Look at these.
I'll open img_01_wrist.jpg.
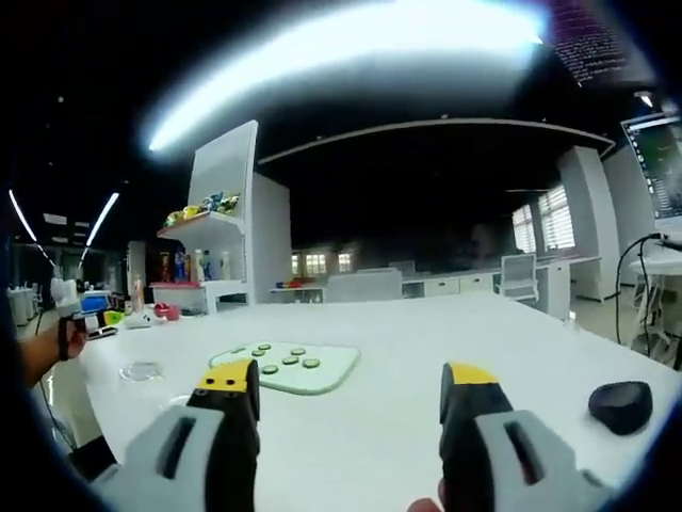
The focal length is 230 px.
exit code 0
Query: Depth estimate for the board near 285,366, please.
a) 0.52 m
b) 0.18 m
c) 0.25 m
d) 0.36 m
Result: d
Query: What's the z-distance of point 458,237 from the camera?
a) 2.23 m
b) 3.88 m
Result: b
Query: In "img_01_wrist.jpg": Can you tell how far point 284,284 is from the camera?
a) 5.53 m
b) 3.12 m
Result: b
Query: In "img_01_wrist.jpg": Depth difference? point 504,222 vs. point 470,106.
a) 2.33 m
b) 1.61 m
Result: b
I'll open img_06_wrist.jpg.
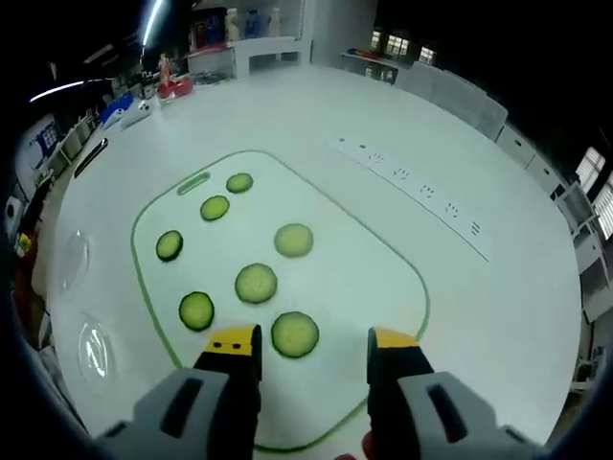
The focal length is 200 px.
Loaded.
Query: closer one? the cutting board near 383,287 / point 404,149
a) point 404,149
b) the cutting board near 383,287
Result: b
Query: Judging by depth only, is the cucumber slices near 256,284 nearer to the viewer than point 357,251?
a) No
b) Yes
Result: b
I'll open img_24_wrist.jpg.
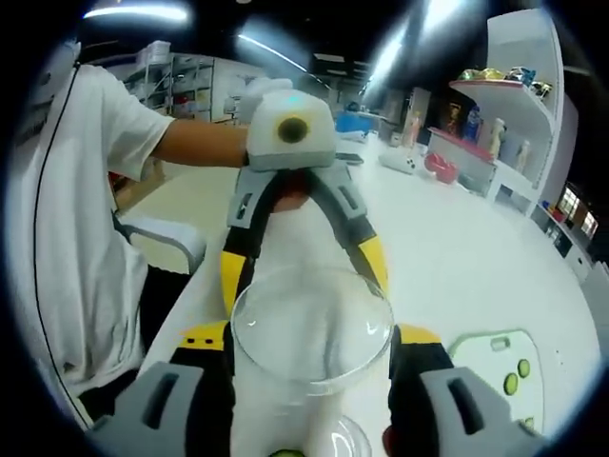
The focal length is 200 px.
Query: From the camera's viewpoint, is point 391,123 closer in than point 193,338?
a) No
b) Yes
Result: a
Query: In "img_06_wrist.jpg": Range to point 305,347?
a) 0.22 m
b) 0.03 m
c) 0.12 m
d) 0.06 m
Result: c
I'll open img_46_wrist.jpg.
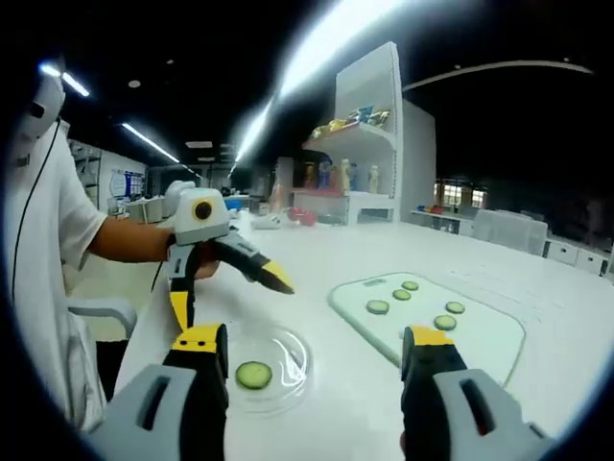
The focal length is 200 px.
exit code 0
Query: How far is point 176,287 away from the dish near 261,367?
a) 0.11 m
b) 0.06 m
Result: a
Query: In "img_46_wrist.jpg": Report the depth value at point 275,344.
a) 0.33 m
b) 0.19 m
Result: b
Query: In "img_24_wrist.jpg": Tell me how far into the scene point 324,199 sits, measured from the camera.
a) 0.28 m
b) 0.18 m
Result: b
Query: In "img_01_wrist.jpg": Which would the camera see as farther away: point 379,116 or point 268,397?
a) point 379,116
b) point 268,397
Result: a
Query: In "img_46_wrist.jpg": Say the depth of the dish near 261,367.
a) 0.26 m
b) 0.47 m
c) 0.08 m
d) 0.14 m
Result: d
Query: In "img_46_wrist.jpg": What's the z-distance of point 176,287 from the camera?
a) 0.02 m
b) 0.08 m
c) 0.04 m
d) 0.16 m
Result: d
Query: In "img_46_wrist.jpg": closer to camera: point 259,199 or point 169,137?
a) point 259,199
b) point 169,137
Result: a
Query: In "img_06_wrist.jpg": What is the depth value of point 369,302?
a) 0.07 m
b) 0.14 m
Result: b
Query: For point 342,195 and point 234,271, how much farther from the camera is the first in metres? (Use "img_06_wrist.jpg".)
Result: 0.06 m.
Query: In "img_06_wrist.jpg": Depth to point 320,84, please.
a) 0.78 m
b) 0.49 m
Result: b
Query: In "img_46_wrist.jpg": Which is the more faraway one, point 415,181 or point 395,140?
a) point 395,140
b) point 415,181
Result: b
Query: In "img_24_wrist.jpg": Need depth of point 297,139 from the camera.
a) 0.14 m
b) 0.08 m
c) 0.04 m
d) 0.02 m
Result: a
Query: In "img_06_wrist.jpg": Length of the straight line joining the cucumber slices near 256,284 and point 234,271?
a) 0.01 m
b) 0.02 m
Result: b
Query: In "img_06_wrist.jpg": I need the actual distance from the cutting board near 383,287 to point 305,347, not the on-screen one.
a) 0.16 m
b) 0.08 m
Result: b
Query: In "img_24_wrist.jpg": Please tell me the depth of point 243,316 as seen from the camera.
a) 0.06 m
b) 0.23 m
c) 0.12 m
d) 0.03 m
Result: c
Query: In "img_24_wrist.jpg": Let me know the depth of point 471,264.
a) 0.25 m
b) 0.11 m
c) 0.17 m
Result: a
